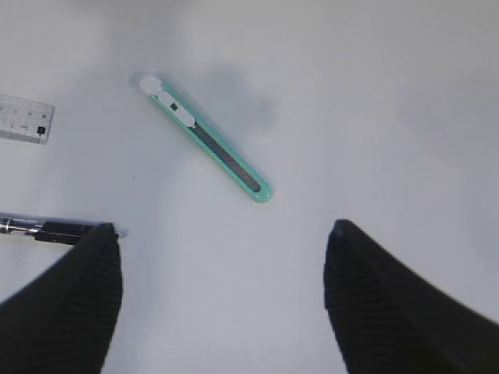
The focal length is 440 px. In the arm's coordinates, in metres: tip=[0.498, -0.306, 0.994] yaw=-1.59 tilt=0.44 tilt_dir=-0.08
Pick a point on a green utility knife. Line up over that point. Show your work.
Green utility knife: at (159, 91)
Going straight down, the gripper lands at: (208, 180)
Gap right in the image ≈ -0.035 m
Gap up in the image ≈ 0.065 m
Image right, in the arm's axes = (cos(yaw), sin(yaw)) = (cos(-1.59), sin(-1.59)) = (-0.019, -1.000)
Image up, in the arm's axes = (-sin(yaw), cos(yaw)) = (1.000, -0.019)
Move = gap right × image right + gap up × image up = -0.035 × (-0.019, -1.000) + 0.065 × (1.000, -0.019) = (0.066, 0.034) m
Target = tip + move = (0.498, -0.306) + (0.066, 0.034) = (0.564, -0.272) m
Length of the move = √(0.066² + 0.034²) = 0.074 m
Lined up before the move (within 0.02 m)? 0.074 ≥ 0.02, so no
